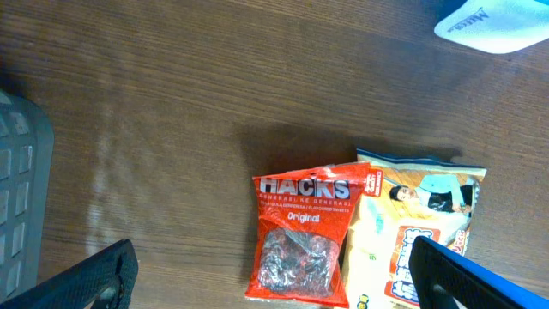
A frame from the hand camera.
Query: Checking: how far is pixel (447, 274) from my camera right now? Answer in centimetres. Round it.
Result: Pixel (447, 274) sits about 8 centimetres away.
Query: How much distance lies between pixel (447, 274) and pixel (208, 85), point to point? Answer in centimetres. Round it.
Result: roughly 26 centimetres
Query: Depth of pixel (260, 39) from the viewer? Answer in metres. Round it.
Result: It's roughly 0.28 metres from the lens.
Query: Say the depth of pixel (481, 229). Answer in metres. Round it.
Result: Looks like 0.33 metres.
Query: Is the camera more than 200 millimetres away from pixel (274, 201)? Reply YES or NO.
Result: YES
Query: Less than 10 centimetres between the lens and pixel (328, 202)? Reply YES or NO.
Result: NO
